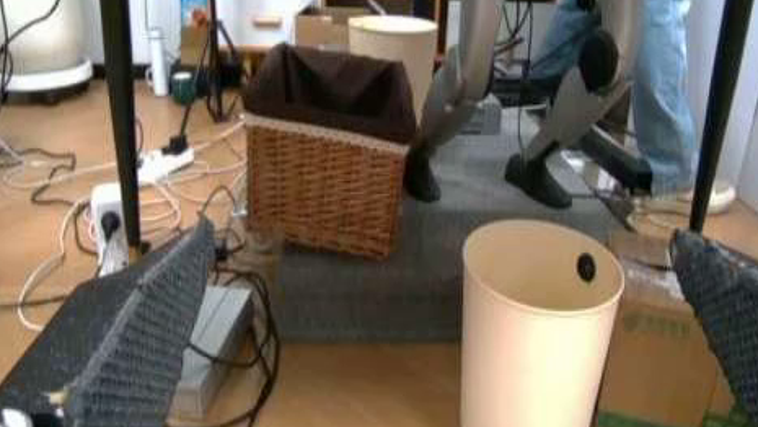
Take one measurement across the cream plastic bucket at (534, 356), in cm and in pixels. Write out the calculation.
True size ≈ 19.4 cm
Edges: (463, 355), (605, 357)
Apparent size = √((605 - 463)² + (357 - 355)²) = 142 px
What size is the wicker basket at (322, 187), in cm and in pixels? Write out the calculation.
True size ≈ 29.5 cm
Edges: (248, 174), (400, 202)
Apparent size = √((400 - 248)² + (202 - 174)²) = 155 px
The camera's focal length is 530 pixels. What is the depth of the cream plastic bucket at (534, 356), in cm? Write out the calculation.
Distance = focal length × true size / apparent size = 530 × 19.4 / 142 = 72.4 cm
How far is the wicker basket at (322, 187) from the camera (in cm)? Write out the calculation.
Distance = focal length × true size / apparent size = 530 × 29.5 / 155 = 100.9 cm
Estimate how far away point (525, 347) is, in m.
0.687
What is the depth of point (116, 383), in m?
0.081
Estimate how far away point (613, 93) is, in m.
1.126
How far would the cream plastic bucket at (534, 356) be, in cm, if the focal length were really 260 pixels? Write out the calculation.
Distance = focal length × true size / apparent size = 260 × 19.4 / 142 = 35.5 cm
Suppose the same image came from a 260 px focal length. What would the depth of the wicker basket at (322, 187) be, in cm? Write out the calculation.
Distance = focal length × true size / apparent size = 260 × 29.5 / 155 = 49.5 cm
